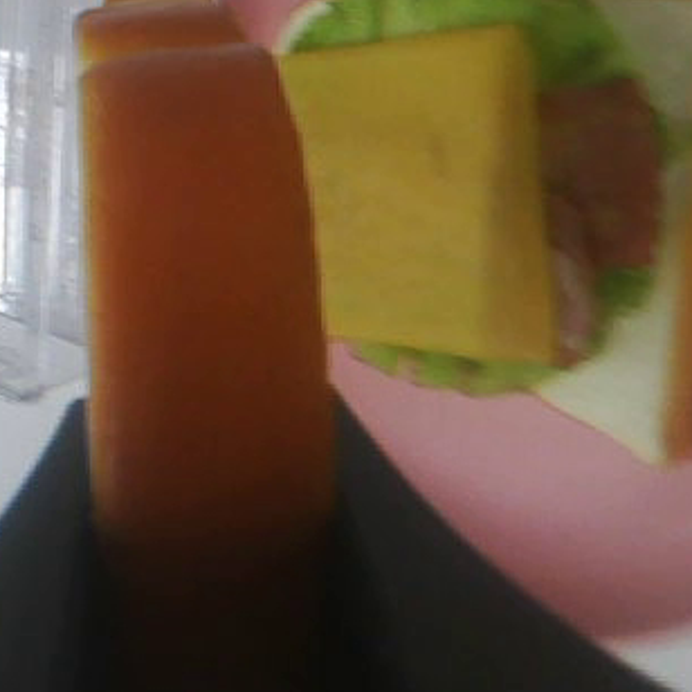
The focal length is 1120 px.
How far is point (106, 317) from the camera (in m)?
0.084
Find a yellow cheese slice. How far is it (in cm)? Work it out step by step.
Pixel: (419, 122)
Opposite edges: (403, 38), (435, 351)
Apparent span = √((435 - 403)² + (351 - 38)²) = 315 px
True span ≈ 7.9 cm
Distance from the camera = focal length × true span / apparent span = 1120 × 7.9 / 315 = 28.1 cm
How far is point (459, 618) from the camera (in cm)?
7.5
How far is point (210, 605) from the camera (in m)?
0.085
